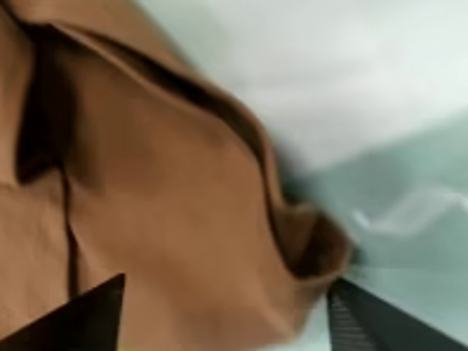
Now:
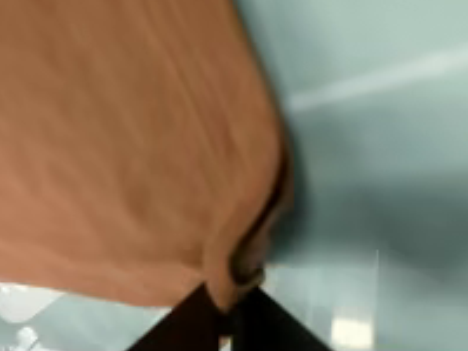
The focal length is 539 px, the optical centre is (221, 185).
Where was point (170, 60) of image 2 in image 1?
out of view
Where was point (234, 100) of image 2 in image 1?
out of view
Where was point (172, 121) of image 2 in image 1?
out of view
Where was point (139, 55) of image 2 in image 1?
out of view
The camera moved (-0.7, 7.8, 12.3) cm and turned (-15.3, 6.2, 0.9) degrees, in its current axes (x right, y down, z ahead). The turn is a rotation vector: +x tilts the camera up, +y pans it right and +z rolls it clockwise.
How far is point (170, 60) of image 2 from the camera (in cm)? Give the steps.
In image 1: out of view, so can't triangulate
Estimated depth ≈ 14.9 cm
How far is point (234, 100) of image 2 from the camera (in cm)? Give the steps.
In image 1: out of view, so can't triangulate
Estimated depth ≈ 14.9 cm
